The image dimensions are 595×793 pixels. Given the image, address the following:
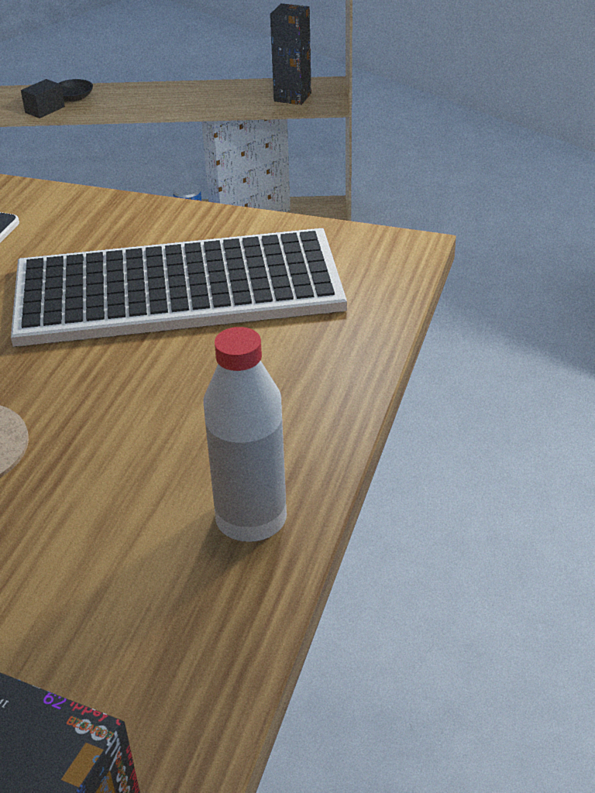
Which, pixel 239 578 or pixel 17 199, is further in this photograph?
pixel 17 199

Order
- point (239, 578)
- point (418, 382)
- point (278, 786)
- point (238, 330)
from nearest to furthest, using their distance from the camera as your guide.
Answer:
point (238, 330)
point (239, 578)
point (278, 786)
point (418, 382)

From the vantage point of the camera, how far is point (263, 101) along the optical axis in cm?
251.1

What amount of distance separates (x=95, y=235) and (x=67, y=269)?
9.2 centimetres

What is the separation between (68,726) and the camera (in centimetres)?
57.1

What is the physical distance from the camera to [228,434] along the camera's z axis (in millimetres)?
723

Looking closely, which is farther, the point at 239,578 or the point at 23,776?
the point at 239,578

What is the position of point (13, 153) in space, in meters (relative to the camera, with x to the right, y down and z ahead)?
(-0.791, -0.677, 3.054)

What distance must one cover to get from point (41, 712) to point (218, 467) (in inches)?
8.82

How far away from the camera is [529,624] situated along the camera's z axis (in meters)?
1.743

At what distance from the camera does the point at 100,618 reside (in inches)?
28.97

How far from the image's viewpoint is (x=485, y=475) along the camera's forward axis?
2010 mm

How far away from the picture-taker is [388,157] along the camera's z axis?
2.977 metres

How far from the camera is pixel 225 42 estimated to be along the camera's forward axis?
363.2cm

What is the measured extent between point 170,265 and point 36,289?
4.96 inches

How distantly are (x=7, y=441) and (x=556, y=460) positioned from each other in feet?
4.484

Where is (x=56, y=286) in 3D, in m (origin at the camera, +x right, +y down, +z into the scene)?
(-0.223, -0.102, 1.018)

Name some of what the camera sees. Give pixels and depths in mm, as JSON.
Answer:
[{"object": "bottle", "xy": [245, 440], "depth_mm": 724}]
